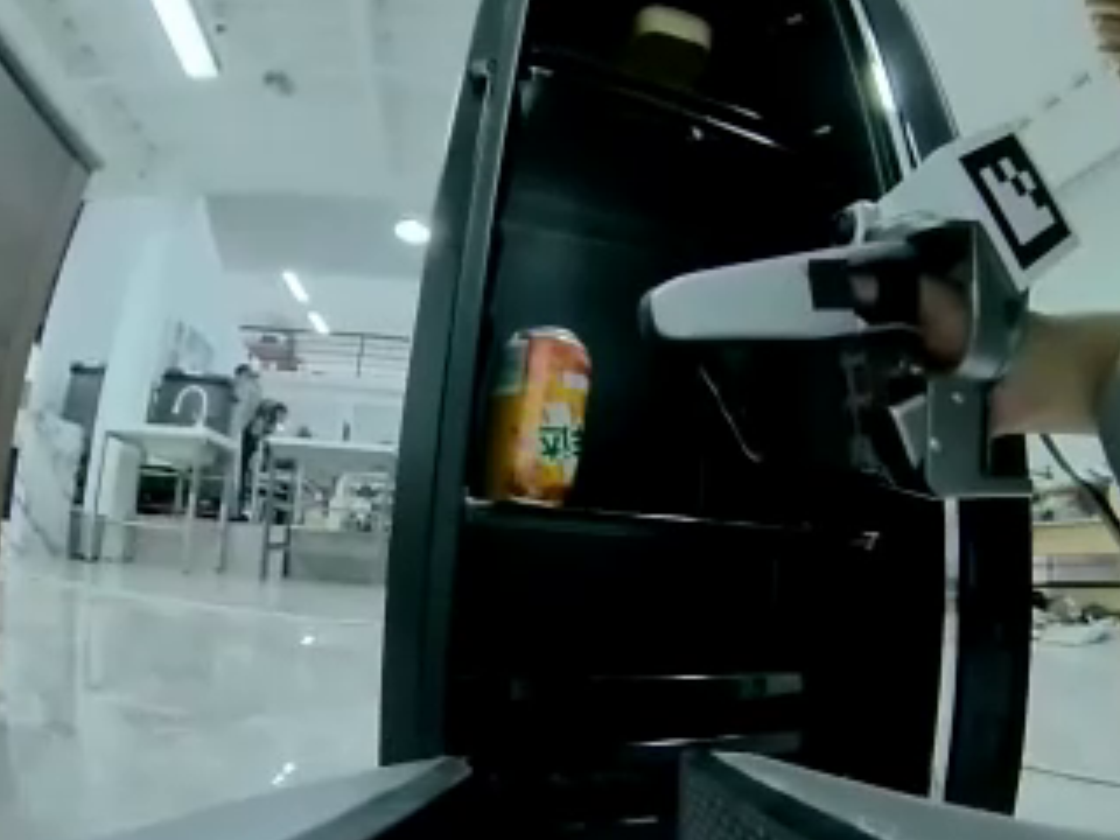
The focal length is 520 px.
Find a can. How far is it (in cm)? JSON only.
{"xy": [540, 414], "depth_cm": 32.1}
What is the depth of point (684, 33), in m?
0.540
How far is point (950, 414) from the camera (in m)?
0.192
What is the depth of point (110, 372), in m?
2.569
